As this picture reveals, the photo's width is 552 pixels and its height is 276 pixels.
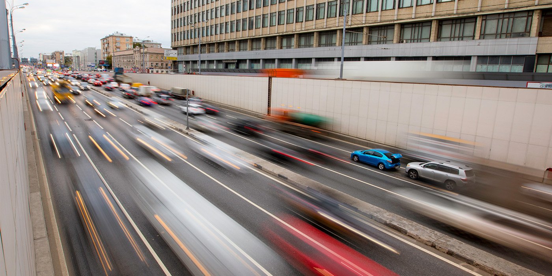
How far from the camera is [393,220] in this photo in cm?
1262

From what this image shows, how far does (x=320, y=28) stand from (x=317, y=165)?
35.6 metres

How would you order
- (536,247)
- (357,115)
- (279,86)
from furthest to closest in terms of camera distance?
(279,86) → (357,115) → (536,247)

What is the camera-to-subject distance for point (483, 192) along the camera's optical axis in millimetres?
16312

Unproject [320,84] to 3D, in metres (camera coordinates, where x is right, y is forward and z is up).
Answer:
(4.62, 30.97, 5.56)

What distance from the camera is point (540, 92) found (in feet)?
57.8

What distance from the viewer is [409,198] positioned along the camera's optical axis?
15336 millimetres

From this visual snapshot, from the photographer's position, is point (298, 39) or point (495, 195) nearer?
point (495, 195)

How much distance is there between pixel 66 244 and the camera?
10.6m

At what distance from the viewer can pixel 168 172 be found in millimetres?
17859

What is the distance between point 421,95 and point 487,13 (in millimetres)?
18489

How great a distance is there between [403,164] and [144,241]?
17565 millimetres

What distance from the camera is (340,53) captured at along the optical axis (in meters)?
46.6

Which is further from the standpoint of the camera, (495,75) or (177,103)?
(177,103)

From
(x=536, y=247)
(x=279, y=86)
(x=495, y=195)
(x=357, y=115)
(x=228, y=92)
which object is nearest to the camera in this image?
(x=536, y=247)

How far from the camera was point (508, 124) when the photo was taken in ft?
62.0

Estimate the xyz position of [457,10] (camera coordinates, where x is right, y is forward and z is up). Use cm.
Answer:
(2126, 3503, 1490)

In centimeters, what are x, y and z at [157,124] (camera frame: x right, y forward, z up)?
(-1260, 3189, 140)

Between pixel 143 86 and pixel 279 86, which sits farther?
pixel 143 86

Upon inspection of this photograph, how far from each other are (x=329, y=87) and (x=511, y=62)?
1984cm

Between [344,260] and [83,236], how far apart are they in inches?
376

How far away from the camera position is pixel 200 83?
174 feet

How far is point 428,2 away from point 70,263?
4328 centimetres
